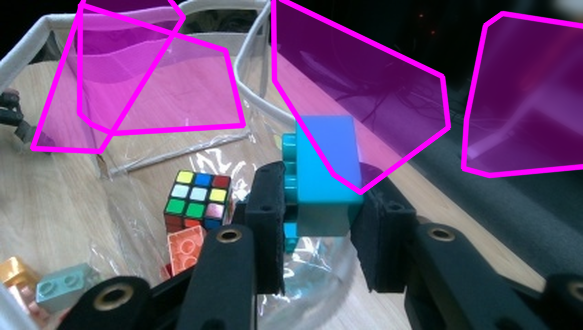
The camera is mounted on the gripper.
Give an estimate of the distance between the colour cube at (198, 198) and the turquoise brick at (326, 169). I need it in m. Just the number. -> 0.23
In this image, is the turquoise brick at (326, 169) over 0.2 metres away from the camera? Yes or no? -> No.
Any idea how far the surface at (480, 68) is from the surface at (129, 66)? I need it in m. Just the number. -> 2.24
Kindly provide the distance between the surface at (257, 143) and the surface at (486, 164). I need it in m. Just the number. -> 1.58
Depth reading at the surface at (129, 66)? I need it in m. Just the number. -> 0.25
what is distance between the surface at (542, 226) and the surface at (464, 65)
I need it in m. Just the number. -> 1.13
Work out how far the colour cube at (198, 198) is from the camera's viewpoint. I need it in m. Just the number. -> 0.29
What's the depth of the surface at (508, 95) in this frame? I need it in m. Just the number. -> 1.82
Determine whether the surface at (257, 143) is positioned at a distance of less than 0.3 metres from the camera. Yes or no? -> No.
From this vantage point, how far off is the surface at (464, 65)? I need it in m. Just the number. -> 1.98
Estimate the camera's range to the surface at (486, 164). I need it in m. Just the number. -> 1.59
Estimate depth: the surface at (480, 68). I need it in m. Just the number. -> 1.93
